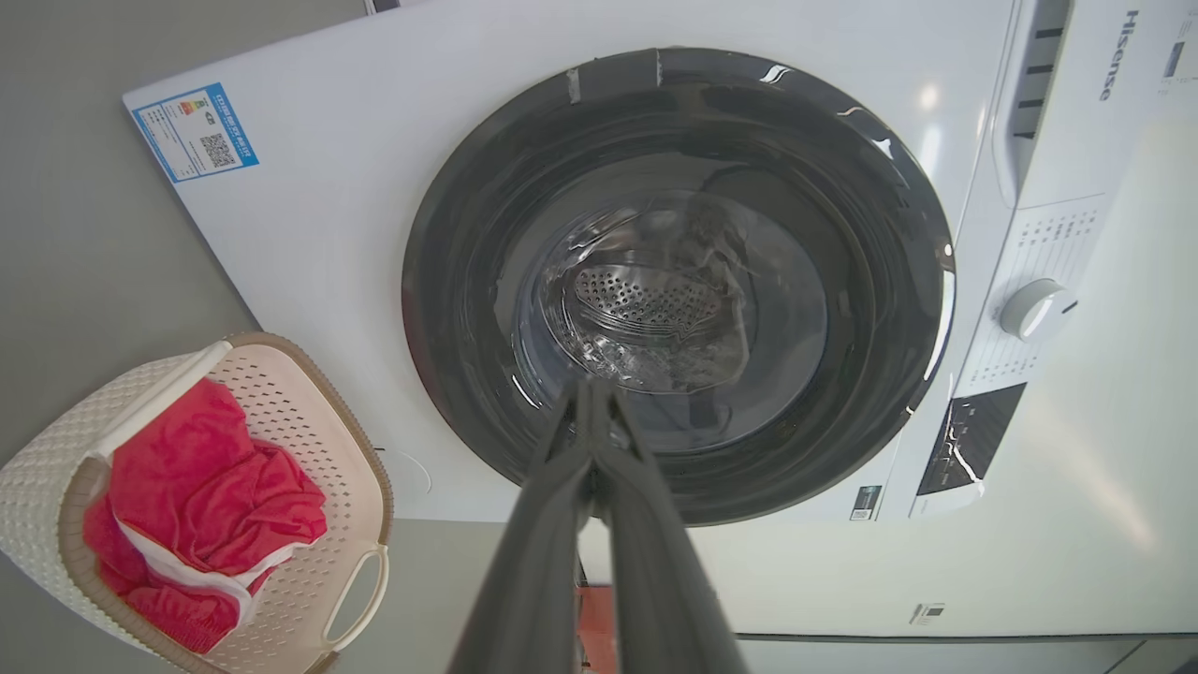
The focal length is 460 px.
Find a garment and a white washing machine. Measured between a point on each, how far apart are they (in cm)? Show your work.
Garment: pixel (206, 513), depth ≈ 40.2 cm
White washing machine: pixel (742, 207), depth ≈ 37.0 cm
Offset in the image plane ≈ 54.3 cm
Depth offset = 40.2 - 37.0 = 3.2 cm
Distance = √(offset in the image plane² + depth offset²) = √(54.3² + 3.2²) = 54.4 cm
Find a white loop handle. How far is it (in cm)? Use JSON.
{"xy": [347, 637], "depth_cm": 43.2}
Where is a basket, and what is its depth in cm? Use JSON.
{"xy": [297, 413], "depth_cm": 47.0}
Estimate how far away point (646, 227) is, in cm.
41.3
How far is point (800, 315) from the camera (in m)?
0.414
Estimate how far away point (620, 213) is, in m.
0.401
